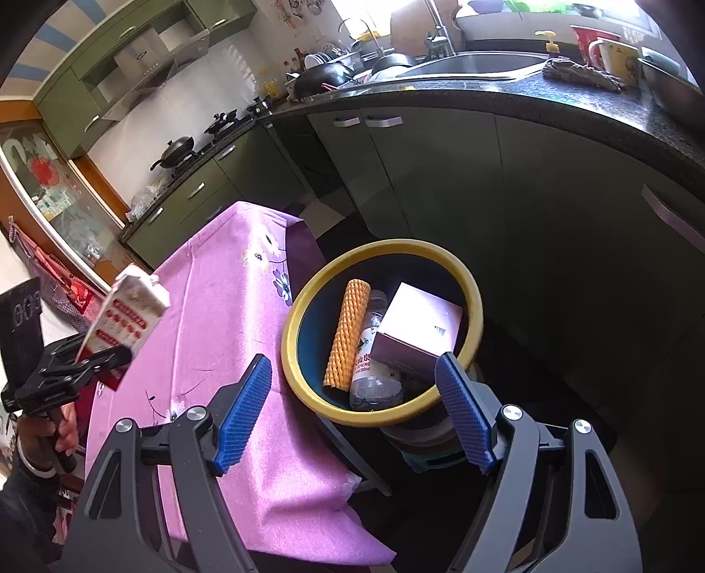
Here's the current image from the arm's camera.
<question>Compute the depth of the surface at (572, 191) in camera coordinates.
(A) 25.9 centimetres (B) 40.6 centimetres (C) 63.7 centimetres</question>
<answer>(A)</answer>
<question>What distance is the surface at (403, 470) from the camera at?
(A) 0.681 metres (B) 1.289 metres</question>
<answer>(A)</answer>
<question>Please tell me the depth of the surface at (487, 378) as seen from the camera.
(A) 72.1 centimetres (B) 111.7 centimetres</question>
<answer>(A)</answer>
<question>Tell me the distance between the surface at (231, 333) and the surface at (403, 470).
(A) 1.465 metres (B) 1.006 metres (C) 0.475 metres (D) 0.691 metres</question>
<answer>(D)</answer>
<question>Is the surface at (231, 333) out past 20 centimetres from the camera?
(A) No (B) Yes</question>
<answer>(B)</answer>
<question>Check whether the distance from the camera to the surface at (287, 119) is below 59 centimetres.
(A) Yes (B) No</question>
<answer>(B)</answer>
